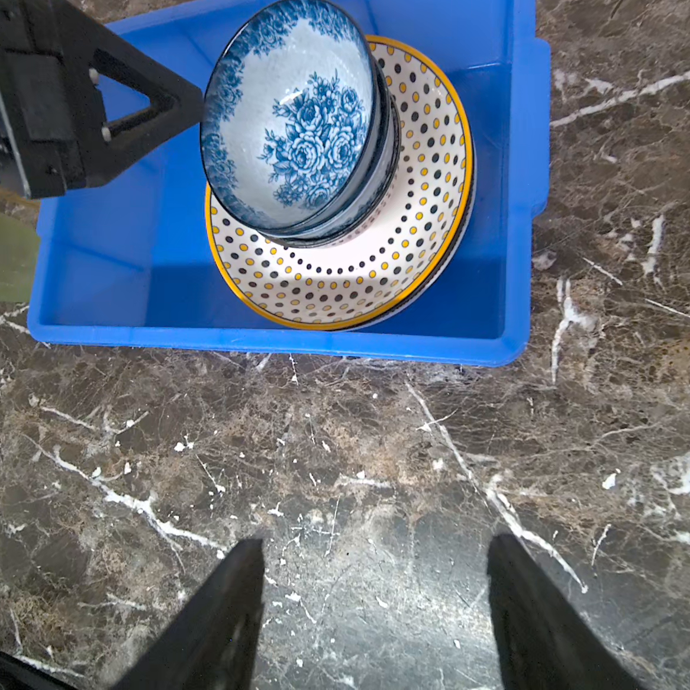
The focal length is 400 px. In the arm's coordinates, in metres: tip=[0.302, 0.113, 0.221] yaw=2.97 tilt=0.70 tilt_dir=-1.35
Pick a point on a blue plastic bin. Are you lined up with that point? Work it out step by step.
Blue plastic bin: pixel (103, 269)
Spot straight below the gripper: (462, 454)
Error right in the image ≈ -0.297 m
Error up in the image ≈ 0.144 m
Image right, in the arm's axes = (cos(yaw), sin(yaw)) = (cos(2.97), sin(2.97)) = (-0.985, 0.171)
Image up, in the arm's axes = (-sin(yaw), cos(yaw)) = (-0.171, -0.985)
Move = error right × image right + error up × image up = -0.297 × (-0.985, 0.171) + 0.144 × (-0.171, -0.985) = (0.268, -0.193) m
Target = tip + move = (0.302, 0.113) + (0.268, -0.193) = (0.570, -0.080) m
Length of the move = √(0.268² + (-0.193)²) = 0.330 m
Lined up (within 0.02 m)? 0.330 ≥ 0.02, so no
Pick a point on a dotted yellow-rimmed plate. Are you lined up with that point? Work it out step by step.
Dotted yellow-rimmed plate: pixel (362, 274)
Spot straight below the gripper: (462, 454)
Error right in the image ≈ -0.064 m
Error up in the image ≈ 0.123 m
Image right, in the arm's axes = (cos(yaw), sin(yaw)) = (cos(2.97), sin(2.97)) = (-0.985, 0.171)
Image up, in the arm's axes = (-sin(yaw), cos(yaw)) = (-0.171, -0.985)
Move = error right × image right + error up × image up = -0.064 × (-0.985, 0.171) + 0.123 × (-0.171, -0.985) = (0.042, -0.132) m
Target = tip + move = (0.302, 0.113) + (0.042, -0.132) = (0.344, -0.019) m
Length of the move = √(0.042² + (-0.132)²) = 0.139 m
Lined up (within 0.02 m)? 0.139 ≥ 0.02, so no
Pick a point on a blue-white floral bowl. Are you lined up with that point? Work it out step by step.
Blue-white floral bowl: pixel (293, 121)
Spot straight below the gripper: (462, 454)
Error right in the image ≈ -0.093 m
Error up in the image ≈ 0.209 m
Image right, in the arm's axes = (cos(yaw), sin(yaw)) = (cos(2.97), sin(2.97)) = (-0.985, 0.171)
Image up, in the arm's axes = (-sin(yaw), cos(yaw)) = (-0.171, -0.985)
Move = error right × image right + error up × image up = -0.093 × (-0.985, 0.171) + 0.209 × (-0.171, -0.985) = (0.056, -0.222) m
Target = tip + move = (0.302, 0.113) + (0.056, -0.222) = (0.358, -0.109) m
Length of the move = √(0.056² + (-0.222)²) = 0.229 m
Lined up (within 0.02 m)? 0.229 ≥ 0.02, so no
